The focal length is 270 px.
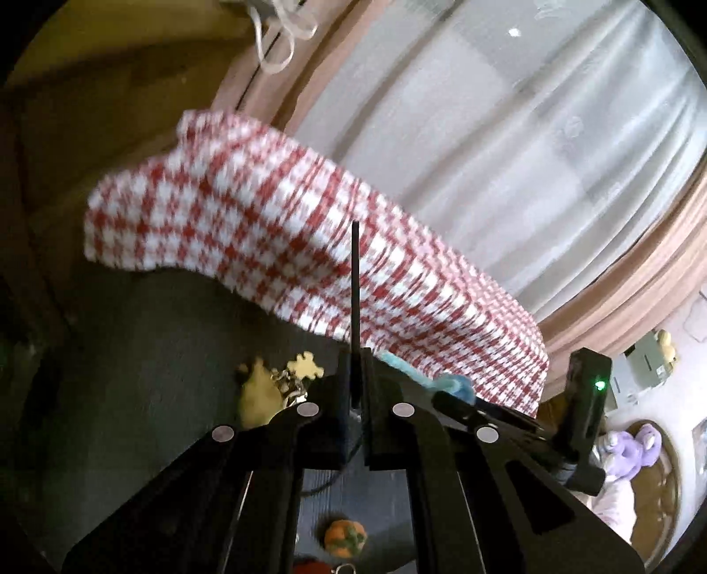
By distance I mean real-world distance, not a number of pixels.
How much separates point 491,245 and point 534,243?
174 millimetres

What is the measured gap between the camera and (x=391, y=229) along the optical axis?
0.772 ft

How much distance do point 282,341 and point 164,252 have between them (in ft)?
0.454

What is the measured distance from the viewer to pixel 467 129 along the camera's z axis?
1.857 feet

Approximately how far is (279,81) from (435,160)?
441 millimetres

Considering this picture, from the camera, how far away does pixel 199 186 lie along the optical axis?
0.165 metres

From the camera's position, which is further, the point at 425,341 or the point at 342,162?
the point at 342,162

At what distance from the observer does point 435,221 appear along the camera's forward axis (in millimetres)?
774

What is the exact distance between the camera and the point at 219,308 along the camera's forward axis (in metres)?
0.226

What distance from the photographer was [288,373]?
0.226 meters

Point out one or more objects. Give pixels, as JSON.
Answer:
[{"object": "purple plush toy", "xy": [634, 446]}]

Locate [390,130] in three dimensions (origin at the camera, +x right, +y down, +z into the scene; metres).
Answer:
(0.096, -0.404, 0.597)

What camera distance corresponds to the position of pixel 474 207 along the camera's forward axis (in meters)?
0.725

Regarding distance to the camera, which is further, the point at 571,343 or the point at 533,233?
the point at 571,343

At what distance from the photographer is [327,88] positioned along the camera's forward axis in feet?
1.761

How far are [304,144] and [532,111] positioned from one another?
0.637 metres

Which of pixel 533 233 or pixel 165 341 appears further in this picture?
pixel 533 233

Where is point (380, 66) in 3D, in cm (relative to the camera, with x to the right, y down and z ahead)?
(6.7, -54.3, 48.7)
